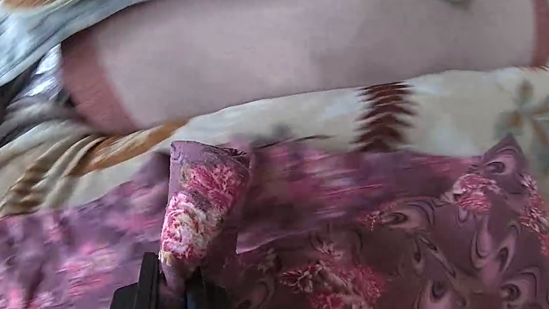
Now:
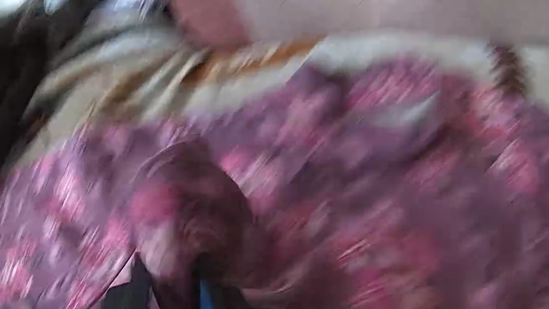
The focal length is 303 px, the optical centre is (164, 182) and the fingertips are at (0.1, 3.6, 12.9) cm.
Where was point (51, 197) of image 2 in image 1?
out of view
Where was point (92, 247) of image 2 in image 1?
[2, 308]
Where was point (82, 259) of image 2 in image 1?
out of view
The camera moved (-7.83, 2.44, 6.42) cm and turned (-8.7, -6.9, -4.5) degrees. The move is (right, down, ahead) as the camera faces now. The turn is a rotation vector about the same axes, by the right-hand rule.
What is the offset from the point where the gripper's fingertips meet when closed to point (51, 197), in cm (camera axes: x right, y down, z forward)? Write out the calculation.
In image 1: out of view, so can't triangulate
Estimated depth ≈ 24.5 cm
Right of the camera ≈ -9.6 cm
Down from the camera ≈ 1.3 cm
From the fingertips = (right, down, depth) - fingertips = (-9.6, 1.3, 24.5) - (0.1, 3.6, 12.9) = (-9.7, -2.3, 11.6) cm
If I closed now, would that point be between the fingertips? no
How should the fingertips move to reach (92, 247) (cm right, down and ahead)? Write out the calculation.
In image 1: (2, 308)
Lens distortion: too large to triangulate
Estimated depth ≈ 19.8 cm
Right of the camera ≈ -4.8 cm
Down from the camera ≈ 4.4 cm
From the fingertips = (right, down, depth) - fingertips = (-4.8, 4.4, 19.8) - (0.1, 3.6, 12.9) = (-4.9, 0.8, 6.9) cm
If I closed now, would that point be between the fingertips? no
